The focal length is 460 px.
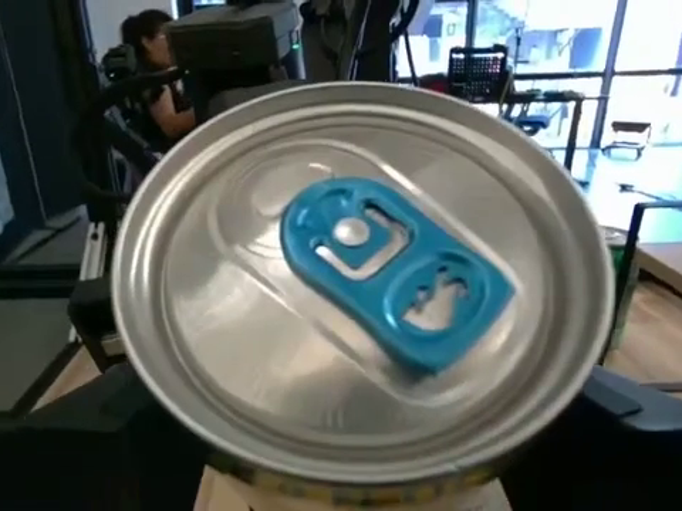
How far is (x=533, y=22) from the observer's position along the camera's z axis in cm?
387.0

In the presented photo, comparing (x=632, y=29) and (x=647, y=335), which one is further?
(x=632, y=29)

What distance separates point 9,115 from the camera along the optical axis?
234.0cm

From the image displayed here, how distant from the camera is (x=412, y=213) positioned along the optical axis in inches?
2.80

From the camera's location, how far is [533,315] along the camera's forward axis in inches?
2.59

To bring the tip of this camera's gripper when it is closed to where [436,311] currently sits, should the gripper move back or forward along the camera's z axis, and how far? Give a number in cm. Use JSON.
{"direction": "back", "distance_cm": 4.5}

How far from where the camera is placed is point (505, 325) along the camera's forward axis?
6.5 cm

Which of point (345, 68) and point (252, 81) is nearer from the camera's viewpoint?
point (252, 81)

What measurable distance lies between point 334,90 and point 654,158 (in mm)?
5020

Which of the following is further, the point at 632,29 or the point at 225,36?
the point at 632,29

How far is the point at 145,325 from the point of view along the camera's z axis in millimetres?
62

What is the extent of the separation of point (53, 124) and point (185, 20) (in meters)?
2.826

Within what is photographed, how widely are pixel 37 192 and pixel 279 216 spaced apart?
10.340 feet

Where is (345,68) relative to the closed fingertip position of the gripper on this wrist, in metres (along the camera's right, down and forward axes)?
(0.000, -0.149, 0.215)

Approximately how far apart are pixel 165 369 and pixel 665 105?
5042 millimetres

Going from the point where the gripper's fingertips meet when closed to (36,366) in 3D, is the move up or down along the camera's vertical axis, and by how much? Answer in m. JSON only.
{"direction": "down", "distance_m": 0.100}

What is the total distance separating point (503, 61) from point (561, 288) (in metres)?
4.129

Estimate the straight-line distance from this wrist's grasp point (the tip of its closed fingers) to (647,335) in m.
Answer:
0.531

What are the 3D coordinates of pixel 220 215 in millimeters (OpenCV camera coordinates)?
(-19, -6, 70)

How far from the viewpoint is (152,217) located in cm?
6.9

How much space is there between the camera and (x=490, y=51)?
3.677m

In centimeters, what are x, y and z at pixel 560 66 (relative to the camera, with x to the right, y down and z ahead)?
(183.8, -159.5, 399.0)

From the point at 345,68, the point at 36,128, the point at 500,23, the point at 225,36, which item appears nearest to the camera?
the point at 225,36

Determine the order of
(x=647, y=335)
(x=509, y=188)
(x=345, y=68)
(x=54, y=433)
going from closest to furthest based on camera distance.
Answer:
(x=54, y=433), (x=509, y=188), (x=345, y=68), (x=647, y=335)

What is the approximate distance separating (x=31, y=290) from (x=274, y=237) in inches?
26.00

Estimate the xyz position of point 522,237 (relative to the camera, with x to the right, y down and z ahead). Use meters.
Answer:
(0.027, -0.003, 0.070)

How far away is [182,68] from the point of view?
0.220 meters
